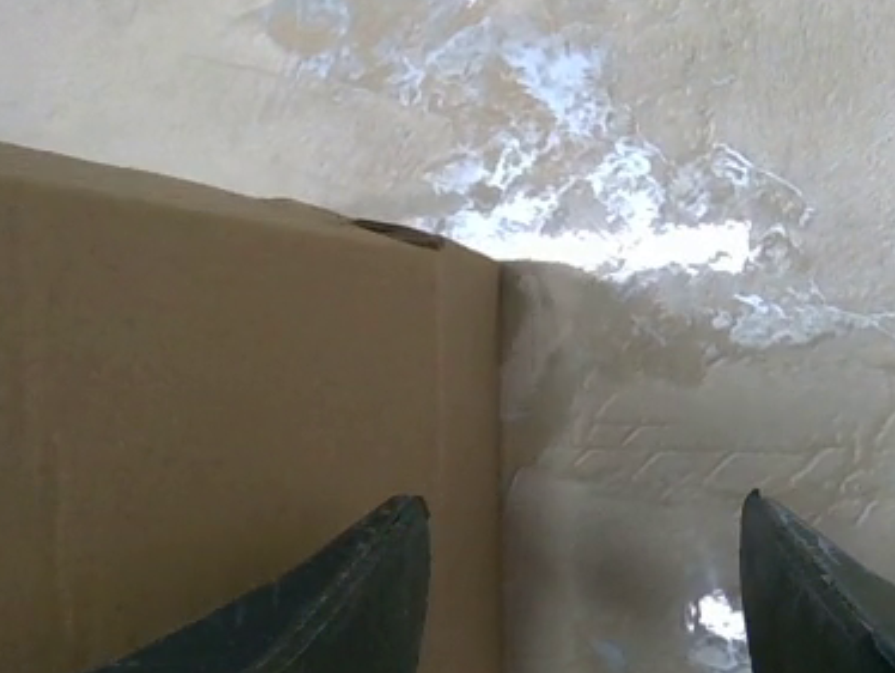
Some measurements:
1. If I wanted my jaws lined up with the cardboard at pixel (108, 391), how far would I slide sideways? Use mm.
left 65 millimeters
